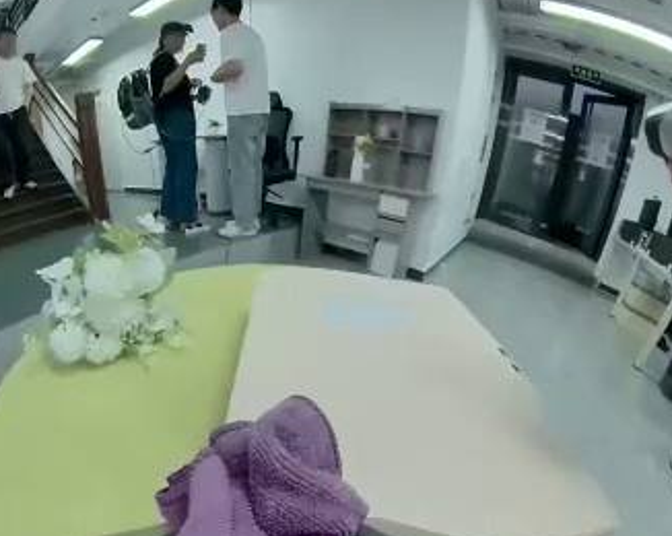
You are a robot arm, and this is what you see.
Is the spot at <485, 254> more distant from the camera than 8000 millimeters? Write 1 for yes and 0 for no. 0
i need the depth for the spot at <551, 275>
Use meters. 3.724 meters.
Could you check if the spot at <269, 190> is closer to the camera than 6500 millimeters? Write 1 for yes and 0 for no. 1
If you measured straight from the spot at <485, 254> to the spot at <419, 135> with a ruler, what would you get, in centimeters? 211.4 centimeters.
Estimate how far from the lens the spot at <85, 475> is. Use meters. 0.139 meters.
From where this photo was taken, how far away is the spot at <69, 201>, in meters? 2.627 meters.
